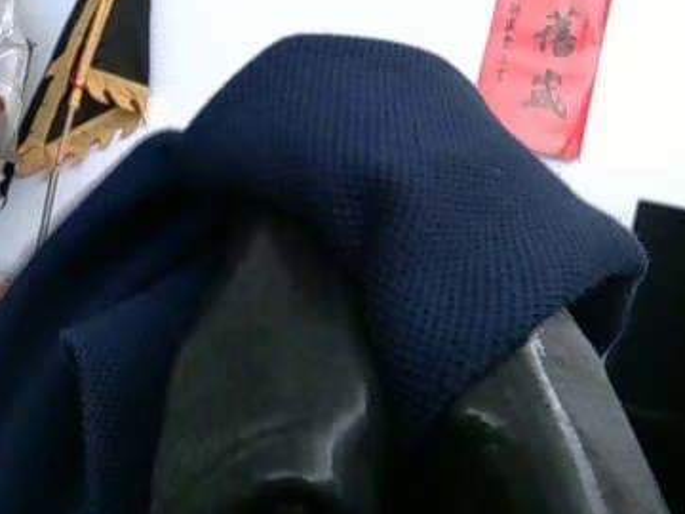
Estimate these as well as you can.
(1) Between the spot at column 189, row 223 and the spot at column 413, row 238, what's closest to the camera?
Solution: the spot at column 413, row 238
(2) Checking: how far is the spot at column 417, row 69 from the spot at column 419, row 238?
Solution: 2.4 cm
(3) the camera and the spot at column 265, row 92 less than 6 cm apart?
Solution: no
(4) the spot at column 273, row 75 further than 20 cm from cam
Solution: no
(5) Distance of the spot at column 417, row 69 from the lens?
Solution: 7.8 cm
